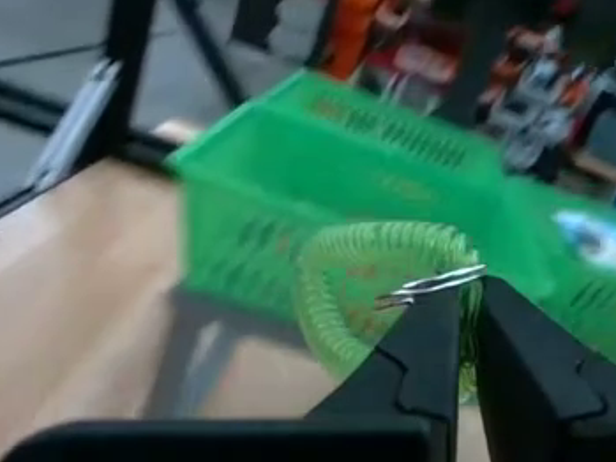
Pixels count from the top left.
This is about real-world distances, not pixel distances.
1. The spot at pixel (562, 124) is how far from the spot at pixel (170, 187)?
about 180.5 centimetres
2. In this image, which is closer: the spot at pixel (170, 187) or the spot at pixel (405, 187)?
the spot at pixel (405, 187)
3. Can you estimate how far the spot at pixel (187, 320) is from the spot at pixel (405, 170)?
about 13.9 centimetres
4. Does the spot at pixel (187, 320) appear deeper in the image than the spot at pixel (574, 117)? Write 1 for yes and 0 for no.
0
5. Work out how far the spot at pixel (396, 131) is from the camera's viewpoint.
about 40.4 centimetres
